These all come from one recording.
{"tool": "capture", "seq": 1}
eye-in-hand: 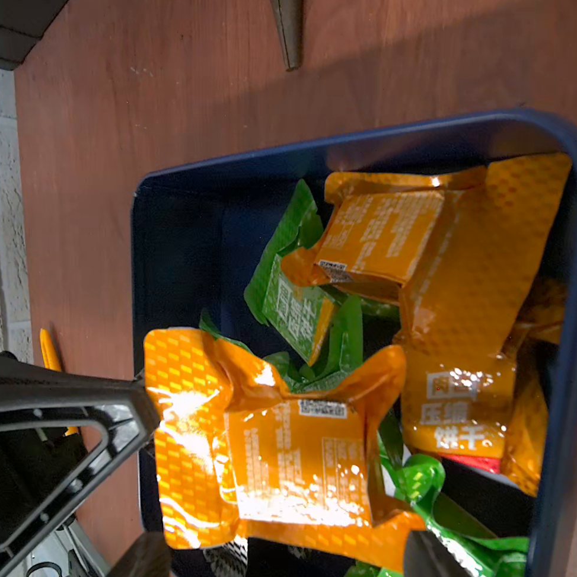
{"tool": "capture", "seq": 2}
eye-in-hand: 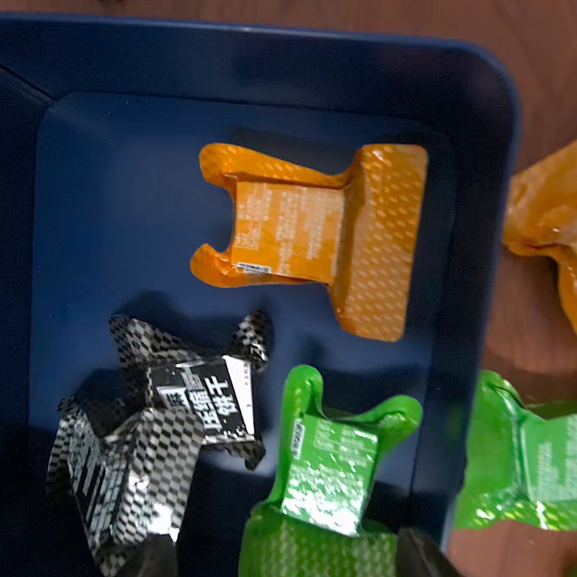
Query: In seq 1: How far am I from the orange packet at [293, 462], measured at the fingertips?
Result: The gap is 2.8 centimetres.
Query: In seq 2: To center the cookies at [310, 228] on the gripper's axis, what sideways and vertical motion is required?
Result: 0.5 centimetres right and 5.3 centimetres up to line up with the cookies at [310, 228].
